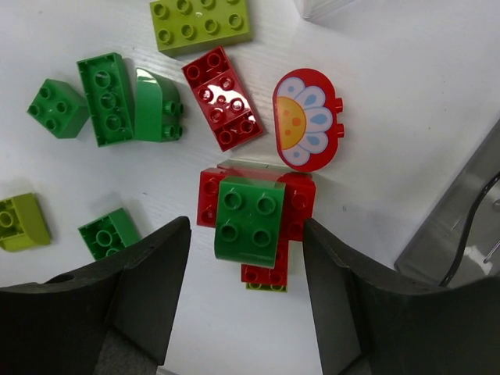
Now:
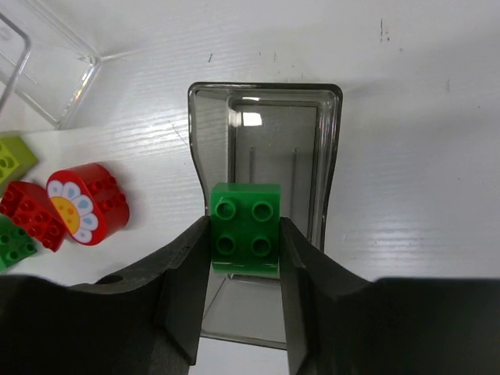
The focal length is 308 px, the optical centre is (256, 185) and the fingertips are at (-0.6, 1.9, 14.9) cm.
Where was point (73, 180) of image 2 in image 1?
[322, 87]
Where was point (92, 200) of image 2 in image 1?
[333, 118]
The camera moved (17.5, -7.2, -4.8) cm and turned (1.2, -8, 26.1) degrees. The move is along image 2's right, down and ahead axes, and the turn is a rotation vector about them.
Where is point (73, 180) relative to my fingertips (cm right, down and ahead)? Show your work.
In image 1: (322, 87)
Lens distortion: small
Corrected for the turn = (322, 87) rotated by (-1.2, 8, -26.1) degrees = (316, 62)
Shift in x = 316 − 73 = 243 px
Pixels from centre = 316 − 256 = 60 px
Depth = (focal length × move right − pixels from centre × move ahead) ÷ shift = (308 × 17.5 − 60 × (-4.8)) ÷ 243 = (5390 − (-288)) ÷ 243 = 5678 ÷ 243 = 23.4 cm
Right of the camera ≈ -14.1 cm
Down from the camera ≈ -0.3 cm
Offset = (right, down, depth) − fingertips = (-14.1, -0.3, 23.4) − (-0.6, 1.9, 14.9) = (-13.5, -2.2, 8.5) cm
Between the fingers? no
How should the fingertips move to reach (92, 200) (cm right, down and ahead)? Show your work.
In image 1: (333, 118)
Lens distortion: small
Corrected for the turn = (333, 118) rotated by (-1.2, 8, -26.1) degrees = (341, 84)
Shift in x = 341 − 92 = 249 px
Pixels from centre = 341 − 256 = 85 px
Depth = (focal length × move right − pixels from centre × move ahead) ÷ shift = (308 × 17.5 − 85 × (-4.8)) ÷ 249 = (5390 − (-408)) ÷ 249 = 5798 ÷ 249 = 23.3 cm
Right of the camera ≈ -12.6 cm
Down from the camera ≈ 1.2 cm
Offset = (right, down, depth) − fingertips = (-12.6, 1.2, 23.3) − (-0.6, 1.9, 14.9) = (-12.0, -0.7, 8.4) cm
Between the fingers? no
